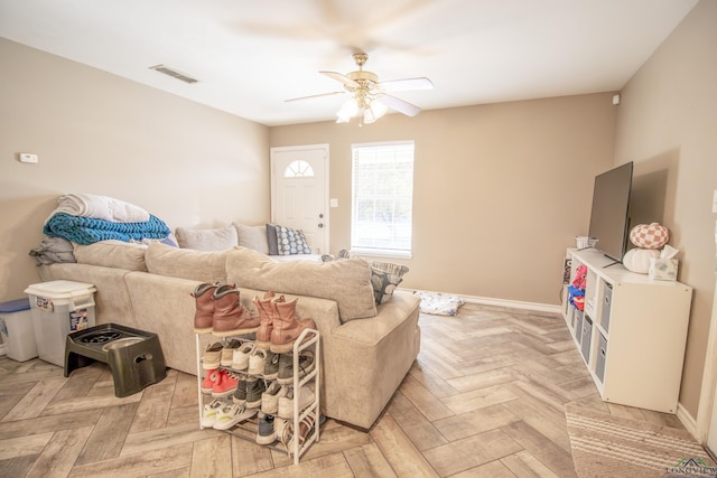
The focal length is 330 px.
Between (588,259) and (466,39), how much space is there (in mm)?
2043

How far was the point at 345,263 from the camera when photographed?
1.77m

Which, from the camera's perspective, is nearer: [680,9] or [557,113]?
[680,9]

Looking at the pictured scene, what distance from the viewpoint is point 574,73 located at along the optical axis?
119 inches

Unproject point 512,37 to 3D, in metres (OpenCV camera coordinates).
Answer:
(1.13, -1.47, 2.39)

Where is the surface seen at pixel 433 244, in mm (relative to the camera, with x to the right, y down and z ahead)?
(988, 74, 4336)

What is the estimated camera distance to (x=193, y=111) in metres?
4.01

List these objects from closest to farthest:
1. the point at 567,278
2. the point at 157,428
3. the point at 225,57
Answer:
the point at 157,428 < the point at 225,57 < the point at 567,278

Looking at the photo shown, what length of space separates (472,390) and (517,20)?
2.49 m

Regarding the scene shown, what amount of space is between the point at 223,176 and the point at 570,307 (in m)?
4.44

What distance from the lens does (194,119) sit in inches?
159

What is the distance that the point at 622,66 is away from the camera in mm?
2854

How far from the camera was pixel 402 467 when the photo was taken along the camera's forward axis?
155cm

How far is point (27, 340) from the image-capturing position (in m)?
2.49

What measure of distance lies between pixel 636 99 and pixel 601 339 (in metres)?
2.20

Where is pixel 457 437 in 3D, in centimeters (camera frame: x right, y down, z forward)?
(53, 107, 176)

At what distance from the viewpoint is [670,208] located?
221 cm

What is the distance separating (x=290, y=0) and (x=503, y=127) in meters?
2.84

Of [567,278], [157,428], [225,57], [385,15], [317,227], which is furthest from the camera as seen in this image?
[317,227]

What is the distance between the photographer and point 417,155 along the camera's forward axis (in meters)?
4.32

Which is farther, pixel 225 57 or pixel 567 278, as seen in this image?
pixel 567 278

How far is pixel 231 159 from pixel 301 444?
400 cm

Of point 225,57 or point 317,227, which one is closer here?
point 225,57
